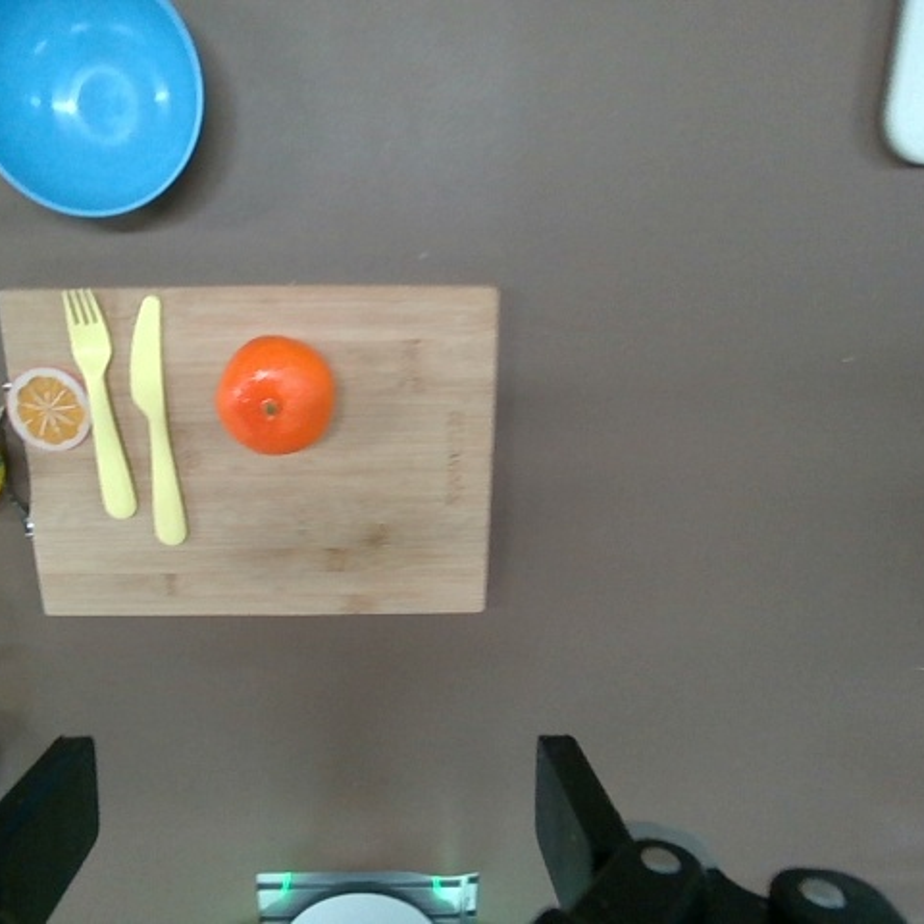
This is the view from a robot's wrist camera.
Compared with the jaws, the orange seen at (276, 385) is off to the left.
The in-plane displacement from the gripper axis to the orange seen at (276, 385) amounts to 0.045 m left and 0.088 m up.
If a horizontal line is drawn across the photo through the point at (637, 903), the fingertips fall above it.
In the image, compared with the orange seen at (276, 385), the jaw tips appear lower.
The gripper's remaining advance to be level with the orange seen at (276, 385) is 0.298 m.
